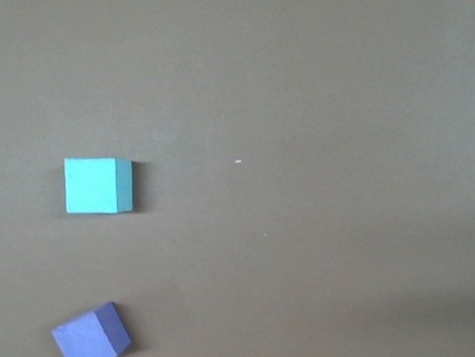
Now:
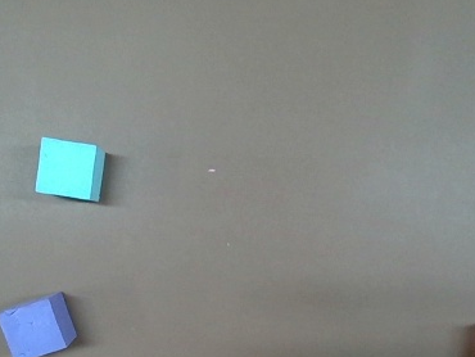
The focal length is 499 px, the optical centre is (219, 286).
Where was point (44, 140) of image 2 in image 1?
[66, 162]
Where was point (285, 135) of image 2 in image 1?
[311, 110]
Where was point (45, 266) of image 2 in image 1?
[92, 279]
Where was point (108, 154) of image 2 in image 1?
[134, 162]
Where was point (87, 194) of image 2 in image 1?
[114, 208]
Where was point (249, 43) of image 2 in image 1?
[259, 19]
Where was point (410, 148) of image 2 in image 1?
[457, 99]
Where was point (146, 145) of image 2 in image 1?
[170, 147]
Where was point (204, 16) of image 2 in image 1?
[208, 1]
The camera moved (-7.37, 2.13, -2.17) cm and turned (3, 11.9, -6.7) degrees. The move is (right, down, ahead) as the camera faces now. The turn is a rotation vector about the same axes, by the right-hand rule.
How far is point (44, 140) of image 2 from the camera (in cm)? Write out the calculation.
Match in image 1: (66, 162)
Lens distortion: small
Without the rotation = (66, 162) rotated by (-3, -11.9, 6.7) degrees = (-38, 155)
Parallax in x = -38 - 44 = -82 px
Pixels from centre = -38 - 219 = -257 px
Depth = (focal length * move right - pixels from centre * move ahead) / parallax = (499 * (-7.37) - (-257) * (-2.17)) / (-82) = (-3677.63 - 557.69) / (-82) = -4235.32 / (-82) = 51.7 cm
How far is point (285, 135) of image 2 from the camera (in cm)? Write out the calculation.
Match in image 1: (311, 110)
Lens distortion: small
Without the rotation = (311, 110) rotated by (-3, -11.9, 6.7) degrees = (224, 148)
Parallax in x = 224 - 285 = -61 px
Pixels from centre = 224 - 219 = 5 px
Depth = (focal length * move right - pixels from centre * move ahead) / parallax = (499 * (-7.37) - 5 * (-2.17)) / (-61) = (-3677.63 - (-10.85)) / (-61) = -3666.78 / (-61) = 60.1 cm
